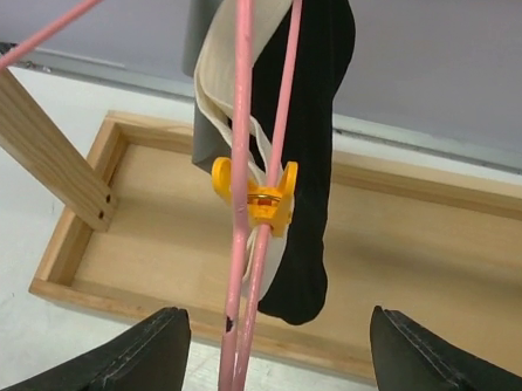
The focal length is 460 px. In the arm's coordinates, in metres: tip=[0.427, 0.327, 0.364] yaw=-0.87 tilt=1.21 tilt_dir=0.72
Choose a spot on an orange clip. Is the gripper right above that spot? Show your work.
Orange clip: pixel (270, 203)
Spot straight below the gripper: (295, 386)
Gap right in the image ≈ -0.001 m
Gap up in the image ≈ 0.041 m
Image right, in the arm's axes = (cos(yaw), sin(yaw)) = (cos(-0.87), sin(-0.87)) = (0.645, -0.764)
Image up, in the arm's axes = (-sin(yaw), cos(yaw)) = (0.764, 0.645)
Move = gap right · image right + gap up · image up = -0.001 · (0.645, -0.764) + 0.041 · (0.764, 0.645) = (0.031, 0.027) m
Goal = tip + move = (0.427, 0.327) + (0.031, 0.027) = (0.458, 0.354) m
Distance to move = √(0.031² + 0.027²) = 0.041 m
Lined up (within 0.02 m)? 0.041 ≥ 0.02, so no
